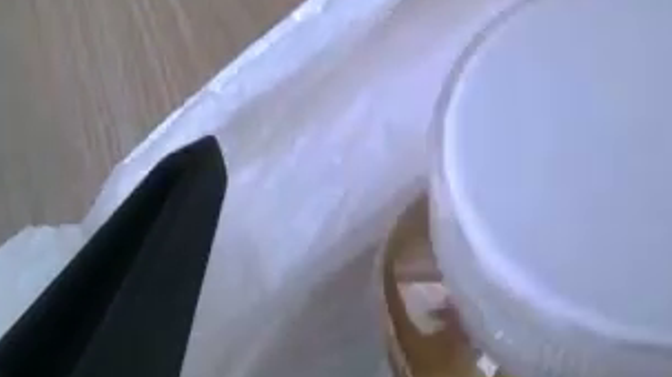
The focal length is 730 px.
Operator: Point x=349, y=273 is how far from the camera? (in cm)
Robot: Somewhere near 23.6 cm.
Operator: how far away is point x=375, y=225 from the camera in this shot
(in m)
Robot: Looks like 0.230 m.
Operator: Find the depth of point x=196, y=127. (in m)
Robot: Estimated at 0.217 m.
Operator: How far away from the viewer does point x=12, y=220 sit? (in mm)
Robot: About 346 mm from the camera.
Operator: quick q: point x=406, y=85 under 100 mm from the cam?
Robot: No
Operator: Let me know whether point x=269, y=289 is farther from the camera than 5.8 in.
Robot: Yes
